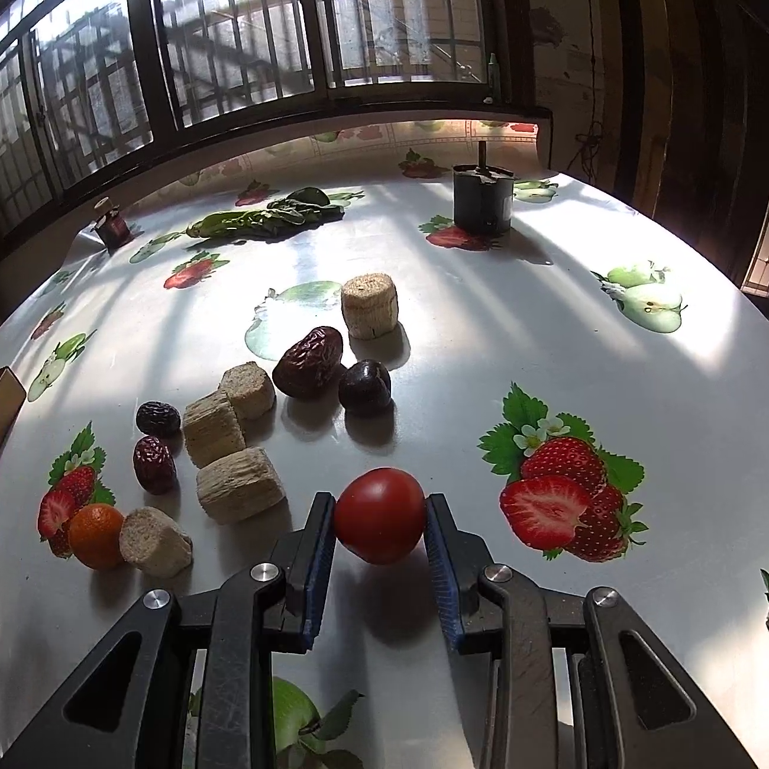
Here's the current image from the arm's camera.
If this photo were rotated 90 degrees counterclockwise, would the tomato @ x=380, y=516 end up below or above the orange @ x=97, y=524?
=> above
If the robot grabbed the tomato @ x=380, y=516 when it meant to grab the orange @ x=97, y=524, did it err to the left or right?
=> right
